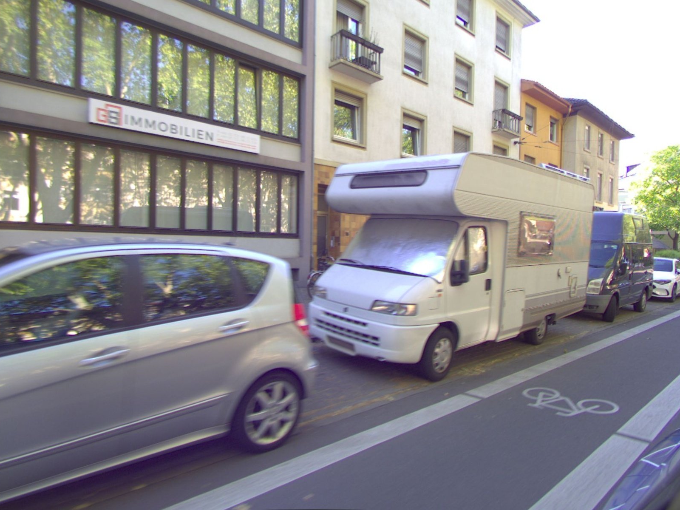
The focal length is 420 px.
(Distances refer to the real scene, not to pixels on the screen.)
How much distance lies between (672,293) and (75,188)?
1801 centimetres

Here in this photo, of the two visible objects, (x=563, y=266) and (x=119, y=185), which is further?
(x=119, y=185)

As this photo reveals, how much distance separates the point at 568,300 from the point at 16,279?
8.24m

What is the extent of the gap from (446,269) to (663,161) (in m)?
59.0

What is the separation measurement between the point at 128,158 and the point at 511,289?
8682mm

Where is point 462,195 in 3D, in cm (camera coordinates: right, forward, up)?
(144, 507, 67)

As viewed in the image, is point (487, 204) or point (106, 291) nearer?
point (106, 291)

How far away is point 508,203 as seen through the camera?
19.6ft

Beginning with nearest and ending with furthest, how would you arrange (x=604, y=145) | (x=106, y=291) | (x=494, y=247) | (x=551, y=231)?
(x=106, y=291) → (x=494, y=247) → (x=551, y=231) → (x=604, y=145)

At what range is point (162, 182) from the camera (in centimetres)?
1028

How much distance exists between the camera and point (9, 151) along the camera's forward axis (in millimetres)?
8116

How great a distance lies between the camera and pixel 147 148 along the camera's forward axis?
973 centimetres

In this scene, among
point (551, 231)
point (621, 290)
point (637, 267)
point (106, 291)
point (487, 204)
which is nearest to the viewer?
point (106, 291)

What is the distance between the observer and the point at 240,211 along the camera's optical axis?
38.8 ft

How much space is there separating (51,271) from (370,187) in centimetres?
416

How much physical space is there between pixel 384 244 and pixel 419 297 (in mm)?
1469

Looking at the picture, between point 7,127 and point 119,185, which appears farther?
point 119,185

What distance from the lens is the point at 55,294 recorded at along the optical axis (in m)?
3.51

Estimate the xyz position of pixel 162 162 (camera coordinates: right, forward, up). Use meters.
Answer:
(-4.43, 10.28, 2.23)

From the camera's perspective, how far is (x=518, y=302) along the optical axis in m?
6.42

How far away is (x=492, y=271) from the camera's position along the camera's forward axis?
5.98 m

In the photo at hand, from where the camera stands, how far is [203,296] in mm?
3731

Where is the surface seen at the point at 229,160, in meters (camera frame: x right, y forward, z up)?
(-2.97, 11.19, 2.47)
